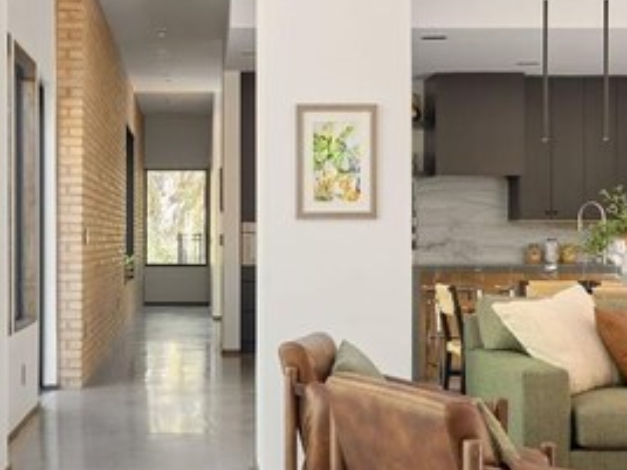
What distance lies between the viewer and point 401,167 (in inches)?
209

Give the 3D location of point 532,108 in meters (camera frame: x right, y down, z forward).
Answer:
(2.11, -1.22, 11.44)

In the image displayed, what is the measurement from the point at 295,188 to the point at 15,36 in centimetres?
213

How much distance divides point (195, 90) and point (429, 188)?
18.3ft

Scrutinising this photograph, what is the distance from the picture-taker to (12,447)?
617 centimetres

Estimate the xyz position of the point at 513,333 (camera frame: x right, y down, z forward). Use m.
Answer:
(0.86, 0.43, 5.06)

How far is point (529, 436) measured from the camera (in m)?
4.75

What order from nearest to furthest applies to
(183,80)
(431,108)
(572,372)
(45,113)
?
(572,372), (45,113), (431,108), (183,80)

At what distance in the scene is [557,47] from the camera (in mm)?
9793

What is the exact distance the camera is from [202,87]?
622 inches

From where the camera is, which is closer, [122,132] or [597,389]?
[597,389]

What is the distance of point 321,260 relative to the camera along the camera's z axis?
531 cm

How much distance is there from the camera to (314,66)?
5.31 m

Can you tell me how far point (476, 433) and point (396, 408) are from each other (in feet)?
0.83

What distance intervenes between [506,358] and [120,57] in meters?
8.47

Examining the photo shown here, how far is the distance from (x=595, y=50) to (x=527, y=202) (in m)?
1.85

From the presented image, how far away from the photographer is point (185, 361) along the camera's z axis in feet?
34.5

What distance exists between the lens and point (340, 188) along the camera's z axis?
5295 mm

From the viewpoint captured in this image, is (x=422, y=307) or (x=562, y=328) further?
(x=422, y=307)

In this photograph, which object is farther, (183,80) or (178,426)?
(183,80)

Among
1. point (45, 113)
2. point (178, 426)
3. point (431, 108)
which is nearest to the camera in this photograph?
point (178, 426)

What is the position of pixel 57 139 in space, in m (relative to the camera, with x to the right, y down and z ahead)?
(-1.91, -0.71, 8.47)

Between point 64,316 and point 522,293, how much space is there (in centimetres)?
341
